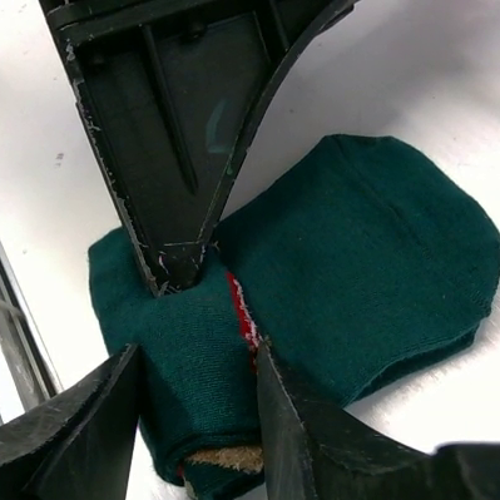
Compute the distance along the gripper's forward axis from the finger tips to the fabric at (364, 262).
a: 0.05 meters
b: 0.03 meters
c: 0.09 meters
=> b
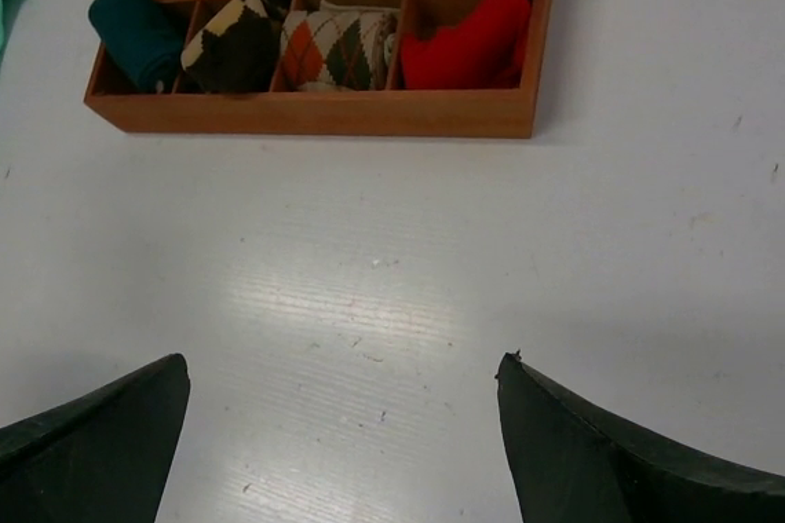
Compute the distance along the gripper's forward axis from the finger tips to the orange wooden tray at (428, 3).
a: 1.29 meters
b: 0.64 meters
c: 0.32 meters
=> c
